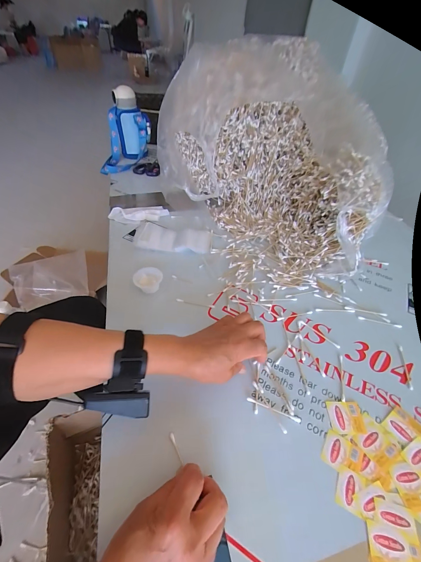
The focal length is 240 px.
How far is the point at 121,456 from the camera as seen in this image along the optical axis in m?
0.298

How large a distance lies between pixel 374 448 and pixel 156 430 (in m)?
0.275

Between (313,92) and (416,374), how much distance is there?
62.4 cm

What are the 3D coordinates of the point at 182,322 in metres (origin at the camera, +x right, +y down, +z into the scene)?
(-0.051, 0.076, 0.442)

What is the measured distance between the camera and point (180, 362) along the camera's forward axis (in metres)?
0.288

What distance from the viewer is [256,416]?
32.8cm

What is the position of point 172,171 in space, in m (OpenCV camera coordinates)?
(-0.101, -0.291, 0.652)

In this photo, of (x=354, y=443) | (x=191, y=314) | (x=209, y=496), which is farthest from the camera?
(x=191, y=314)

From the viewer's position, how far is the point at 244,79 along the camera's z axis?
1.720 feet

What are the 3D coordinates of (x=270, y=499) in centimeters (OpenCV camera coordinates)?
(6.8, 24.8, 27.7)

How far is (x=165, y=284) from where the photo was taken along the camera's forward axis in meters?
0.480

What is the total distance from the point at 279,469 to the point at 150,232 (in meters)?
0.496

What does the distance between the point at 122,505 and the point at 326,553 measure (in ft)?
0.709

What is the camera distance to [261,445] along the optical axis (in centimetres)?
31.1

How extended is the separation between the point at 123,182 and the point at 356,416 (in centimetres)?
83.4

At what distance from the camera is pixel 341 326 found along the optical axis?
0.433 meters

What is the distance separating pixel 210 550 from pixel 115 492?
0.122 m

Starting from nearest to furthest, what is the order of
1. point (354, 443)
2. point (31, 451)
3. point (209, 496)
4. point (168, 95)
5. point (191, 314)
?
point (209, 496), point (354, 443), point (191, 314), point (168, 95), point (31, 451)

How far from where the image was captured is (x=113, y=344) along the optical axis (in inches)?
10.80

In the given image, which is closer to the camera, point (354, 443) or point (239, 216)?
point (354, 443)

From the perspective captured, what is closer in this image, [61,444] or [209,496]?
[209,496]

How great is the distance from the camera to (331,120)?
2.004 ft

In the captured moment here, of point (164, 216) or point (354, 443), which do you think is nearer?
point (354, 443)
